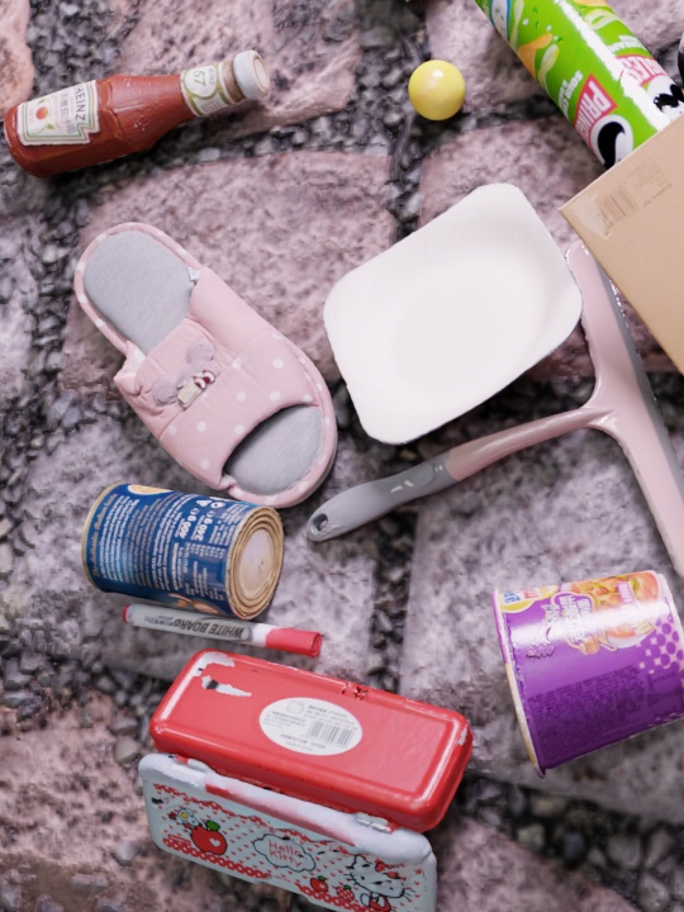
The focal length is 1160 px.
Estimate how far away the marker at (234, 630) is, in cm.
77.6
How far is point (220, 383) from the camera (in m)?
0.787
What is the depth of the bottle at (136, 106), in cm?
87.9
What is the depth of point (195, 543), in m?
0.727
